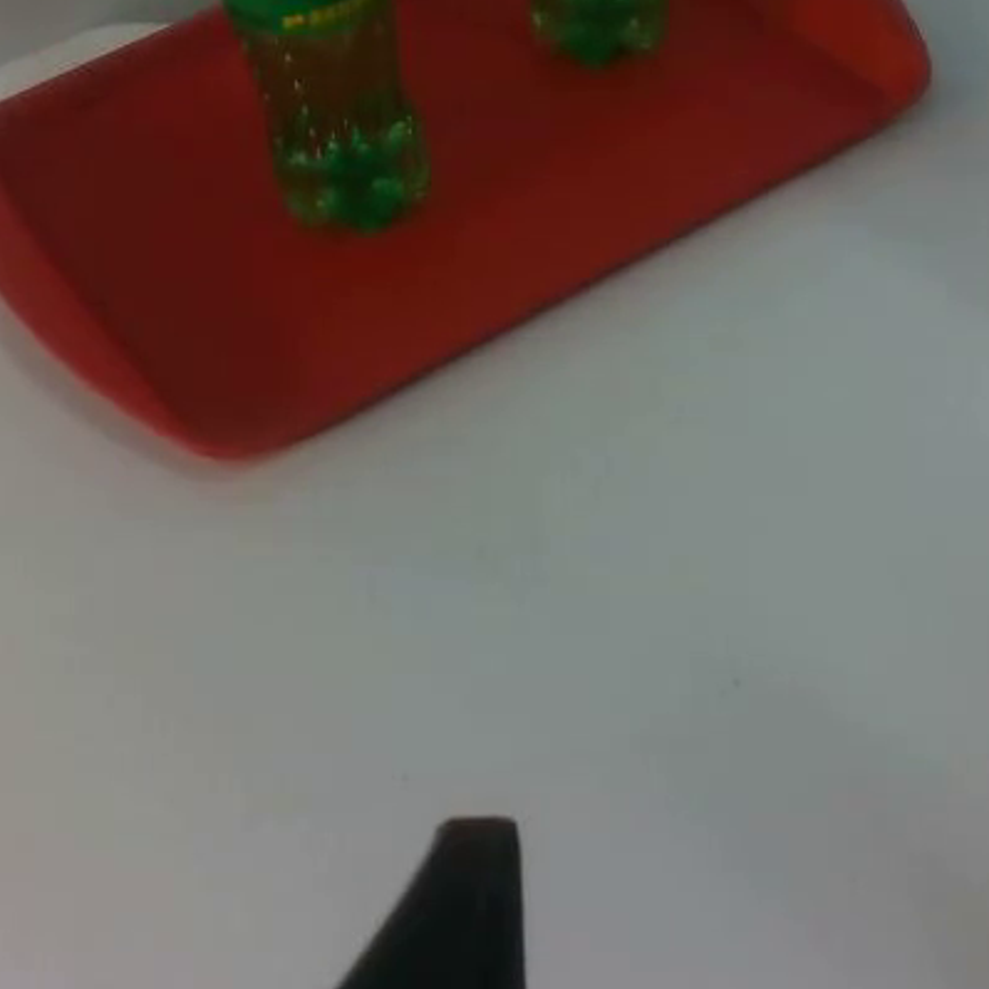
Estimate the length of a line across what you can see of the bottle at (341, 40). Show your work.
Physical size ≈ 5.4 cm
Endpoints: (250, 63), (395, 27)
Apparent size = √((395 − 250)² + (63 − 27)²) = 149 px
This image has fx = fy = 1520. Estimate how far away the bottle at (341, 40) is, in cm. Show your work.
Depth = focal length × physical size ÷ apparent size = 1520 × 5.4 ÷ 149 = 55.1 cm
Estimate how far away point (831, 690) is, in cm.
45.8
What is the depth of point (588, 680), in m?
0.47
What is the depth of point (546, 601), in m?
0.49
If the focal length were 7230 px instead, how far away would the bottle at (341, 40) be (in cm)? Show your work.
Depth = focal length × physical size ÷ apparent size = 7230 × 5.4 ÷ 149 = 262.0 cm
